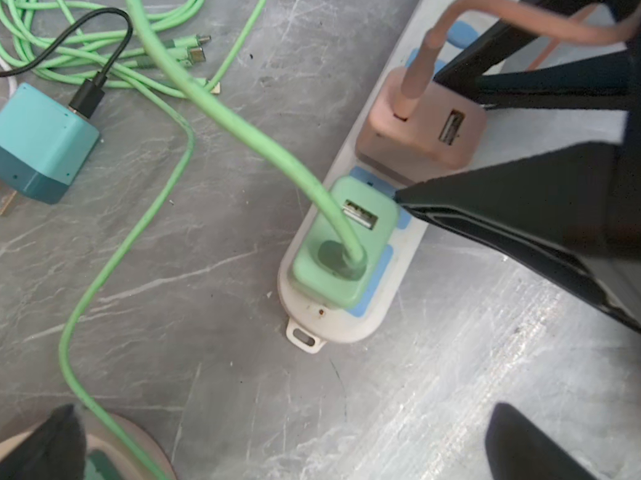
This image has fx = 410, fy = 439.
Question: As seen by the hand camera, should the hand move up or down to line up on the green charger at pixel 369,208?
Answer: Up

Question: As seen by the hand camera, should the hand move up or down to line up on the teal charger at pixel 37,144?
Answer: Up

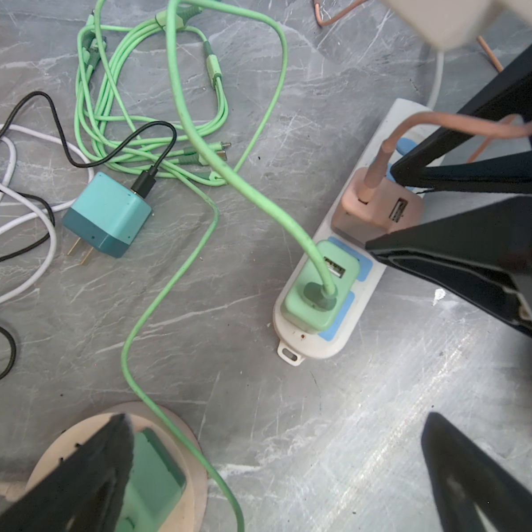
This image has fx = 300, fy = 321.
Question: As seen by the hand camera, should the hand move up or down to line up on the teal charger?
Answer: Up

